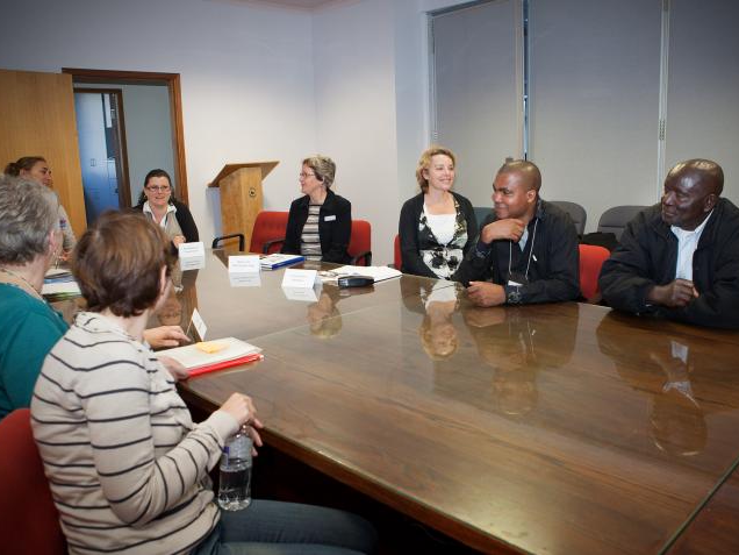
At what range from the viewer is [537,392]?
1.58 metres

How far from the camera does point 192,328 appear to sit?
2.38m

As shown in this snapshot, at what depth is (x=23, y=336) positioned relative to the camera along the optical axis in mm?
1456

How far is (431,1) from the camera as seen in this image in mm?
6480

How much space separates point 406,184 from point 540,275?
4.08 meters

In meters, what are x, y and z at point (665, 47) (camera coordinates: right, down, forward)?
(2.42, -1.89, 5.03)

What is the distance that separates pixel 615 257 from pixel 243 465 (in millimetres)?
1821

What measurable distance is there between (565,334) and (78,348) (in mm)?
1538

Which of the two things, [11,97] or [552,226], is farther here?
[11,97]

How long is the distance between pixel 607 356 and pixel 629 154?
13.3ft

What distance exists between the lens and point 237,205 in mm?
6510

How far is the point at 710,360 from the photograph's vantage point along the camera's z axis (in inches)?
70.0

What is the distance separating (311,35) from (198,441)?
7103 mm

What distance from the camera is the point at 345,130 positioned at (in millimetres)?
7247

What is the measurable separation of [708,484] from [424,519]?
533 mm

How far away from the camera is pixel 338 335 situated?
7.11ft

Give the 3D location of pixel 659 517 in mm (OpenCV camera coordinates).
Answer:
(493, 407, 1043)

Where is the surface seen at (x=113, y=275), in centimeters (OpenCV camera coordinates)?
(-52, 0, 123)

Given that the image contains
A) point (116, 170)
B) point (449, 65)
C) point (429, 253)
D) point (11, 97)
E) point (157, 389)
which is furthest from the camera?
point (116, 170)

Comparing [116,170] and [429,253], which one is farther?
[116,170]

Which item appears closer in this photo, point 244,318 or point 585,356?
point 585,356

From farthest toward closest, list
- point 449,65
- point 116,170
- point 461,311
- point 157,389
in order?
point 116,170, point 449,65, point 461,311, point 157,389

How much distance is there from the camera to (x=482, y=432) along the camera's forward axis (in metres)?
1.37
